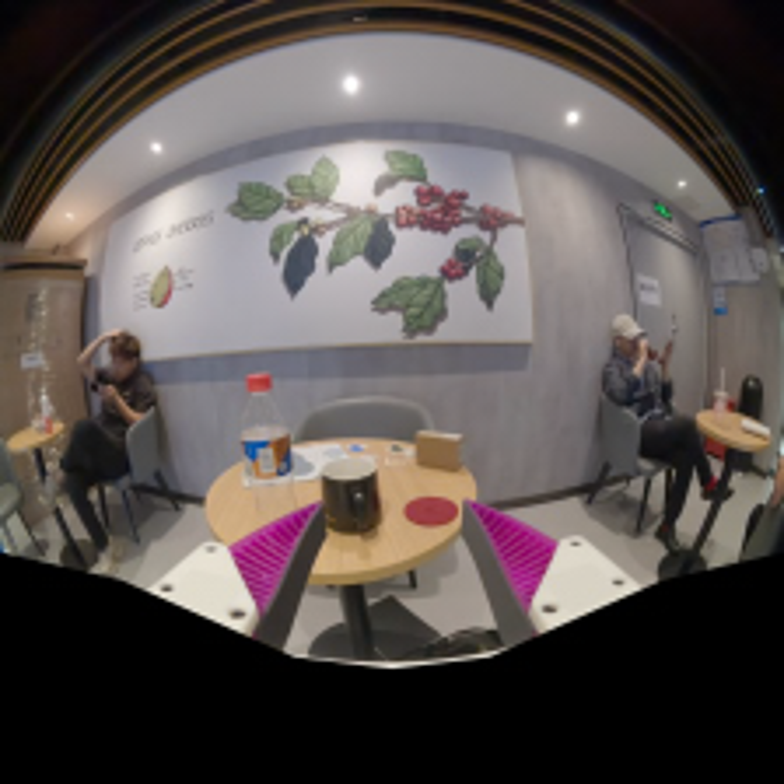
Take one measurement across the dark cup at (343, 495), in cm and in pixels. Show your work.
Actual size ~ 7.8 cm
Edges: (323, 495), (376, 495)
Size in pixels = 376 - 323 = 53 px
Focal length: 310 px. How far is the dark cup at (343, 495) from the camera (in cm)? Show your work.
Depth = focal length * actual size / size in pixels = 310 * 7.8 / 53 = 45.6 cm
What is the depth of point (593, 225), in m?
1.46
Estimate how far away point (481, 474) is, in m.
1.69
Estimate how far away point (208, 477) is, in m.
1.67
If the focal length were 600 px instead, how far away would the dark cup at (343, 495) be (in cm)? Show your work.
Depth = focal length * actual size / size in pixels = 600 * 7.8 / 53 = 88.3 cm
